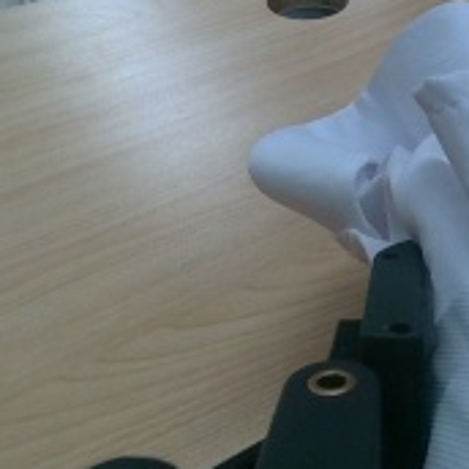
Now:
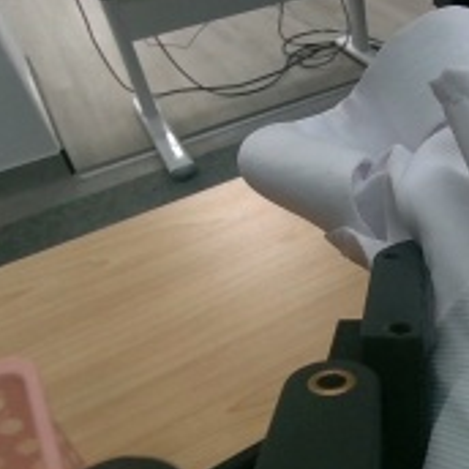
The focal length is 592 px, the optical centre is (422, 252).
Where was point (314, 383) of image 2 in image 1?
on the gripper
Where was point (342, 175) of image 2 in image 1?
moved
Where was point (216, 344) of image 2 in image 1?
out of view
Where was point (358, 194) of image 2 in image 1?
moved
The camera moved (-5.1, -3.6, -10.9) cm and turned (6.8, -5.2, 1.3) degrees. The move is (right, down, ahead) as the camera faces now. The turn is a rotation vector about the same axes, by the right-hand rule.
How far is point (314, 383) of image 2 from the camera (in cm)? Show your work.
Match in image 1: it moves with the camera, so can't triangulate
Depth ≈ 7.0 cm
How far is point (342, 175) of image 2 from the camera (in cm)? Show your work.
Match in image 1: it moved, so can't triangulate
Depth ≈ 13.9 cm
